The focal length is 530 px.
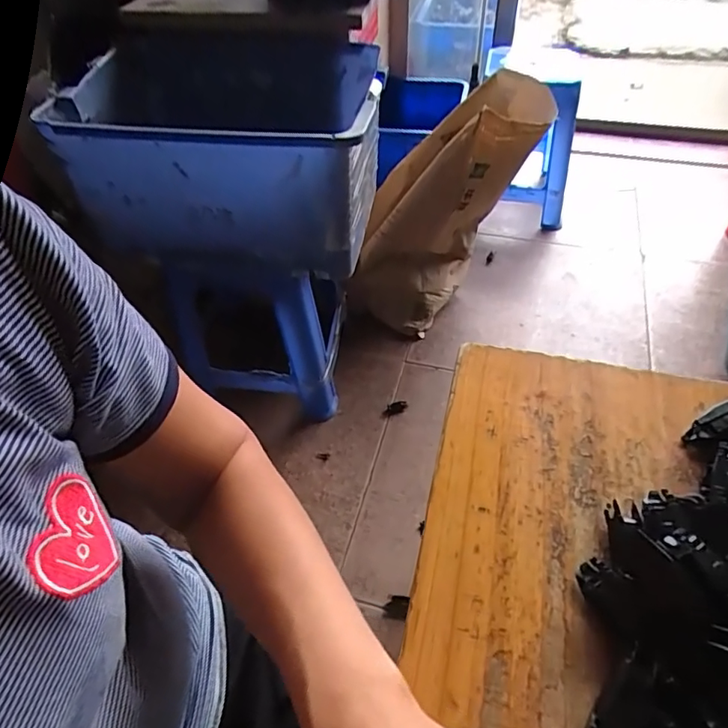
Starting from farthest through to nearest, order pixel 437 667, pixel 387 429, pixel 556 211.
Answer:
1. pixel 556 211
2. pixel 387 429
3. pixel 437 667

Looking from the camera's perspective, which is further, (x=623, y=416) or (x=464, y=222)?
(x=464, y=222)

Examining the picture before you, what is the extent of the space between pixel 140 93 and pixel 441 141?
24.85 inches

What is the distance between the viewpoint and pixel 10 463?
0.190m

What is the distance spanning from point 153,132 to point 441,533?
2.222 feet

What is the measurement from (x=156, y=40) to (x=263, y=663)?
0.964 meters

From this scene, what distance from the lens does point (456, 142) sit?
114.4 cm

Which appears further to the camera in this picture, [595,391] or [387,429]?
[387,429]

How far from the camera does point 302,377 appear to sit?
3.829 ft

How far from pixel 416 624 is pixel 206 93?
0.971 metres

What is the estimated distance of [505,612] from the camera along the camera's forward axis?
274 mm

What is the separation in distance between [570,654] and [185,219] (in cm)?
80.1

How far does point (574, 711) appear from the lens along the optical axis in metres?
0.246

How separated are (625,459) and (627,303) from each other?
1.352m

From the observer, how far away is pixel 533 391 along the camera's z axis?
1.189ft

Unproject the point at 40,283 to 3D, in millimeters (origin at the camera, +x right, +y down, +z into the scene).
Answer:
(-127, -31, 206)

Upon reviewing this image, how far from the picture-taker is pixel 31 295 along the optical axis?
8.09 inches

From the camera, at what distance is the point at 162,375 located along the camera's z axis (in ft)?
0.897

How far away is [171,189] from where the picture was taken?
0.788 meters

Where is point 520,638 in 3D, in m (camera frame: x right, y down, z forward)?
(0.079, 0.139, 0.266)

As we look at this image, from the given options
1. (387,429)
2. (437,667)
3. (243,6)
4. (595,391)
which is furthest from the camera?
(387,429)

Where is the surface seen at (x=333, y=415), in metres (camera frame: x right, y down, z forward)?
(-0.072, 0.123, 1.257)

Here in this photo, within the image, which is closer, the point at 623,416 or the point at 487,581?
the point at 487,581
